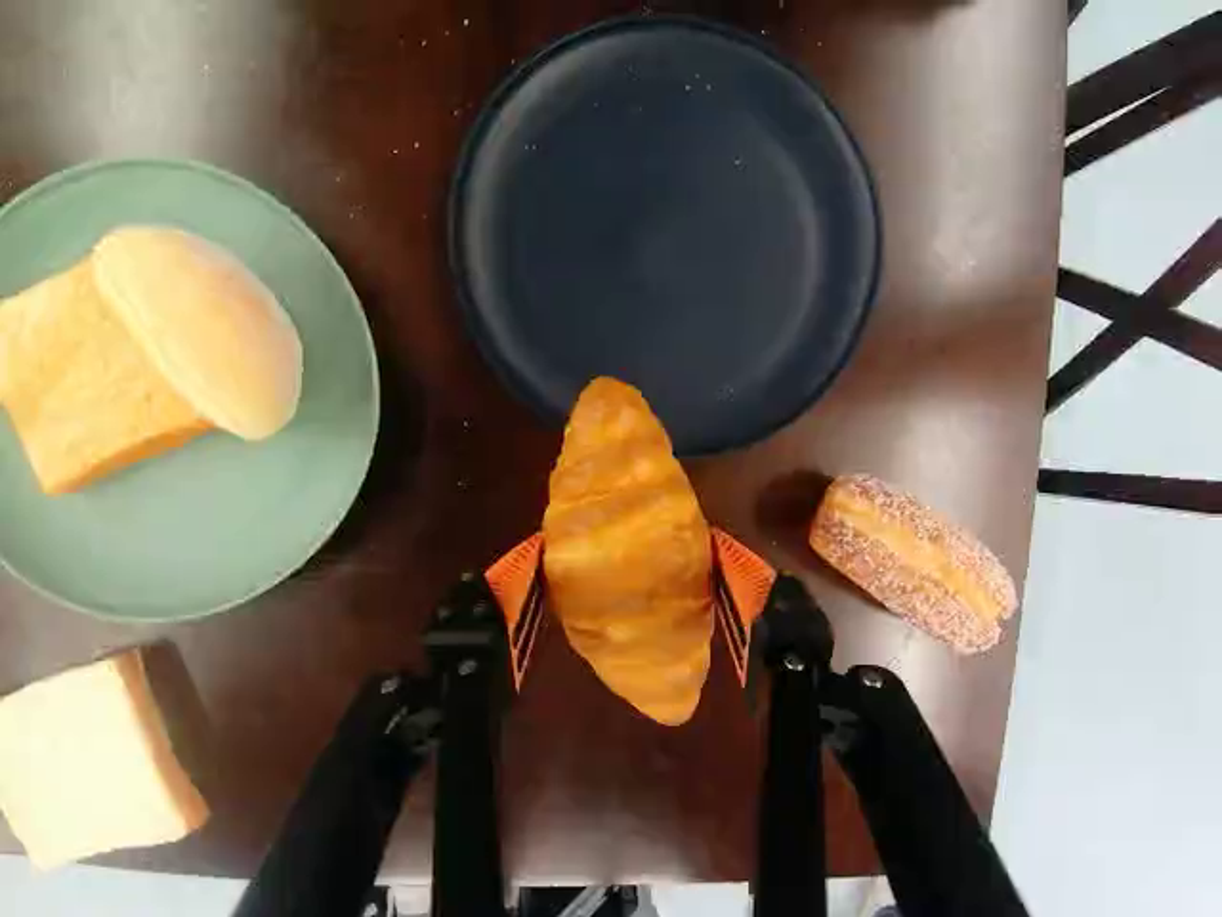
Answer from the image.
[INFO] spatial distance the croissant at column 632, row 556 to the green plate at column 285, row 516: 0.23m
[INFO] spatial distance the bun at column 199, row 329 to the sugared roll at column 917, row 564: 0.38m
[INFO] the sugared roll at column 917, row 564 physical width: 0.06m
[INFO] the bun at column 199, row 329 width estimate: 0.06m
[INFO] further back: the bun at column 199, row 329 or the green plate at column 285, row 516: The green plate
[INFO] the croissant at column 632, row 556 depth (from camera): 0.16m
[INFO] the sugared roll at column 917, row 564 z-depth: 0.25m
